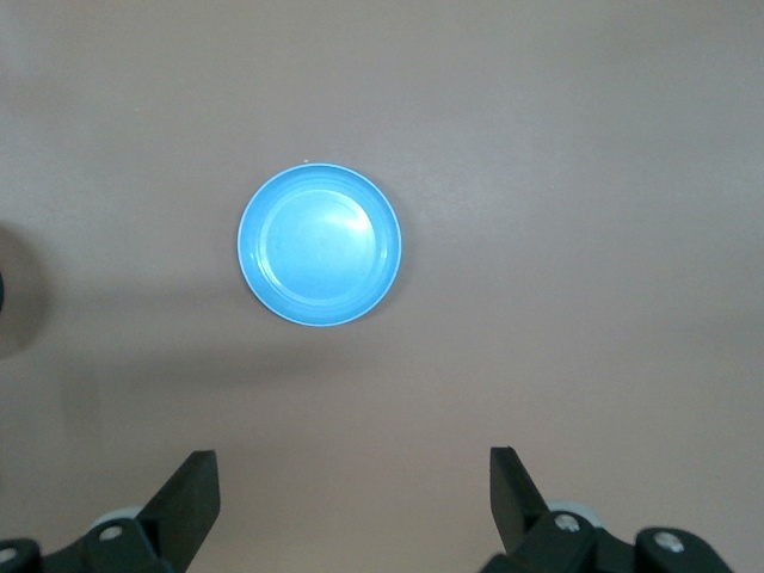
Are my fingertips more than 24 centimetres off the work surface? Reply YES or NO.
YES

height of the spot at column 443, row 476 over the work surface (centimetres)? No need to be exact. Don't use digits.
zero centimetres

